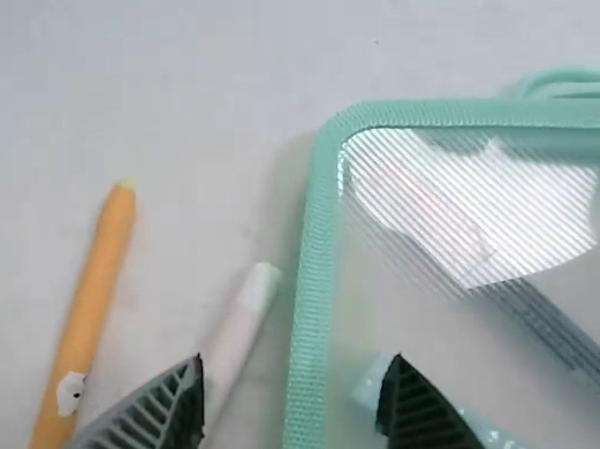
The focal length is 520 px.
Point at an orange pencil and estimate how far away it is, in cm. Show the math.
Pixel: (53, 426)
Opposite edges: (64, 326), (100, 336)
Size in pixels = √((100 − 64)² + (336 − 326)²) = 37 px
Real size ≈ 1.2 cm
Distance = focal length × real size ÷ size in pixels = 520 × 1.2 ÷ 37 = 16.9 cm
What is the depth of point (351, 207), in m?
0.177
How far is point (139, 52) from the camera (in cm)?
21.2
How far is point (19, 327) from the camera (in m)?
0.185
